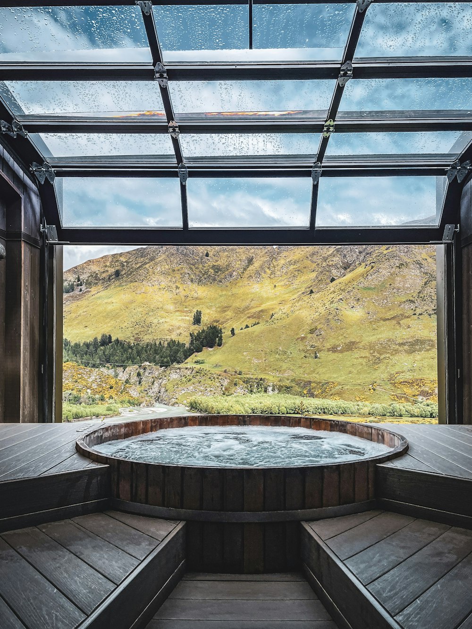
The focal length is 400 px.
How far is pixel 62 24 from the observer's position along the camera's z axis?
8.32 feet

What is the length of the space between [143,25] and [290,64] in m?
1.01

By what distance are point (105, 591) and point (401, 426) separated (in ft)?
8.50

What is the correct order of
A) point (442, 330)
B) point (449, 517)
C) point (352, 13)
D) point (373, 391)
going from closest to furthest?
point (449, 517) < point (352, 13) < point (442, 330) < point (373, 391)

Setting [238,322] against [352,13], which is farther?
[238,322]

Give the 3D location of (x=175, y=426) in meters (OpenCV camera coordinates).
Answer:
(-0.52, 0.97, 3.43)

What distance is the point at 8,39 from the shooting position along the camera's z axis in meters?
2.55

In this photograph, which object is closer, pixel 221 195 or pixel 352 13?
pixel 352 13

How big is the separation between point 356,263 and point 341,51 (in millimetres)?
11689

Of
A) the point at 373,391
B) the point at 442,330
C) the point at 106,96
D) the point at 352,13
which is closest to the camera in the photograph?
the point at 352,13

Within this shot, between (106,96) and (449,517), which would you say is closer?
(449,517)

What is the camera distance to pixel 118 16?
98.0 inches

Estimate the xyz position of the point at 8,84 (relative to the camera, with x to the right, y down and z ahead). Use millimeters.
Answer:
(-1646, -1665, 2883)

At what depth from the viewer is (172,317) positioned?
13.5m

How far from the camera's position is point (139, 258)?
1426 cm

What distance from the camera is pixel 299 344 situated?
1257 centimetres

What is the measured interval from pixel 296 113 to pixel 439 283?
2.26m

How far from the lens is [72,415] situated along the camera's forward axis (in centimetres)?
740

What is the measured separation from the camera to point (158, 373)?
11328mm

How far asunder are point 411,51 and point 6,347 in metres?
3.92

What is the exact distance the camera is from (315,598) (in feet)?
5.07

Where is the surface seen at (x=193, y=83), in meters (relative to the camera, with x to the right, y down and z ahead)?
(-0.32, -1.74, 3.00)

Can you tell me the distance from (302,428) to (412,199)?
2.50 metres
